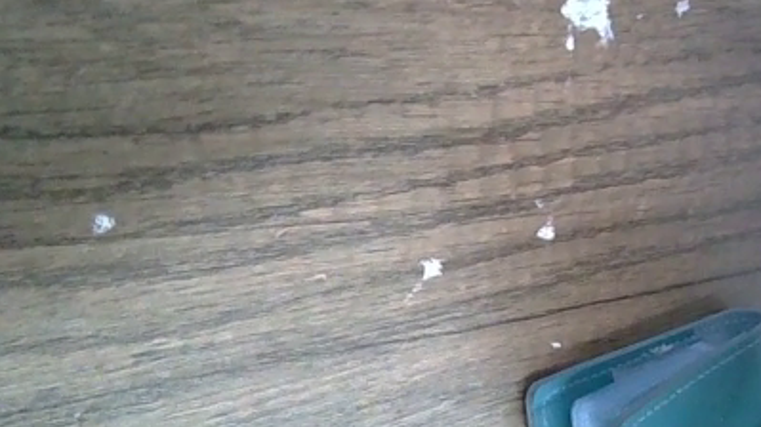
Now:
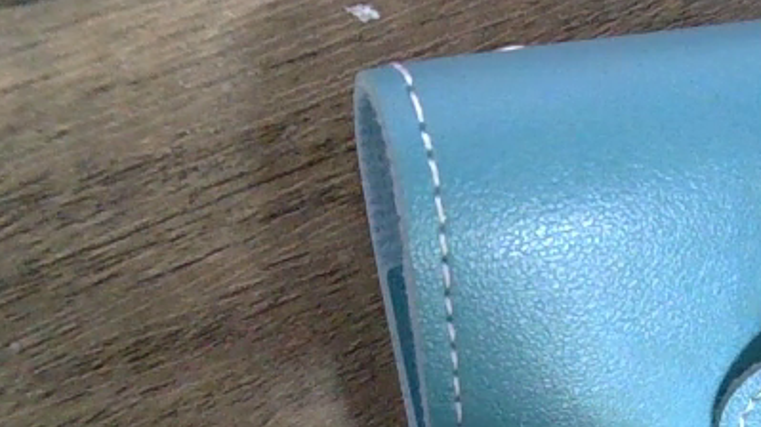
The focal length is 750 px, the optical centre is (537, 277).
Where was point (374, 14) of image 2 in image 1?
[559, 345]
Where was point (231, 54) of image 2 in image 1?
[512, 354]
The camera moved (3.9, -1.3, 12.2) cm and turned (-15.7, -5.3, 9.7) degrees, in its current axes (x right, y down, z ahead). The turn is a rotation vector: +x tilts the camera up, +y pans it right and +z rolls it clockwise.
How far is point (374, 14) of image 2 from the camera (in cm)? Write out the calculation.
Match in image 1: (559, 345)
Lens distortion: small
Without the rotation = (559, 345) rotated by (15.7, 5.3, -9.7) degrees = (623, 127)
Shift in x = 623 - 374 = 249 px
Pixels from centre = 623 - 537 = 86 px
Depth = (focal length * move right - pixels from centre * move ahead) / shift = (750 * 3.9 - 86 * 12.2) / 249 = (2925 - 1049.2) / 249 = 1875.8 / 249 = 7.5 cm
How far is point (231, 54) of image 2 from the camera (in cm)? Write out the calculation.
Match in image 1: (512, 354)
Lens distortion: small
Without the rotation = (512, 354) rotated by (15.7, 5.3, -9.7) degrees = (578, 145)
Shift in x = 578 - 231 = 347 px
Pixels from centre = 578 - 537 = 41 px
Depth = (focal length * move right - pixels from centre * move ahead) / shift = (750 * 3.9 - 41 * 12.2) / 347 = (2925 - 500.2) / 347 = 2424.8 / 347 = 7.0 cm
